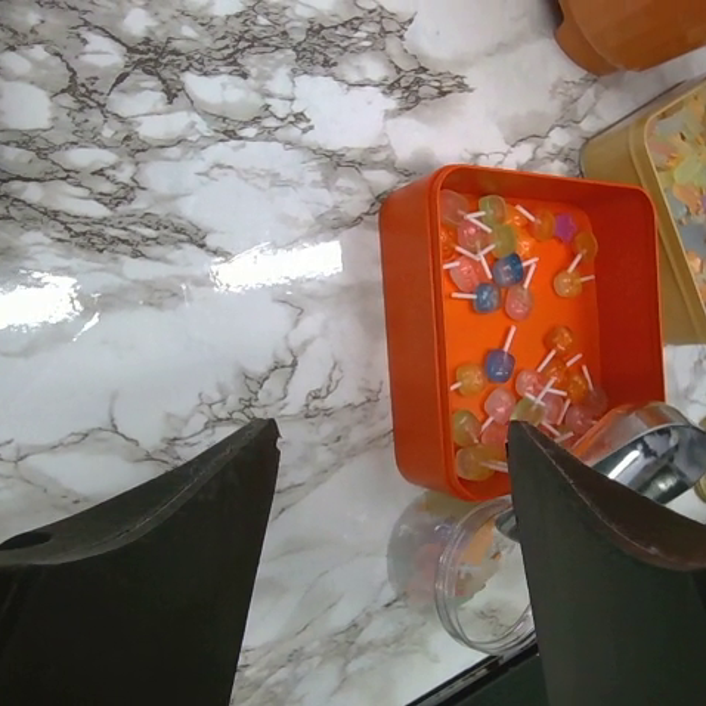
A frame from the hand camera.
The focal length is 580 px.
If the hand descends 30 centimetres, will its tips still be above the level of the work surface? no
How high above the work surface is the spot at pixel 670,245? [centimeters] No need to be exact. roughly 5 centimetres
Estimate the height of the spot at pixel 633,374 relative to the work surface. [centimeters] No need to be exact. roughly 3 centimetres
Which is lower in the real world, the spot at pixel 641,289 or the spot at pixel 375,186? the spot at pixel 375,186
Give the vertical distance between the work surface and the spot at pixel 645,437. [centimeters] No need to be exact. roughly 13 centimetres
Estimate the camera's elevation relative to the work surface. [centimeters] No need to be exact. roughly 30 centimetres
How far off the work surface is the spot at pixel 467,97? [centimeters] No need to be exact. roughly 0 centimetres
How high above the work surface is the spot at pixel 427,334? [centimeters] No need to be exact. roughly 4 centimetres
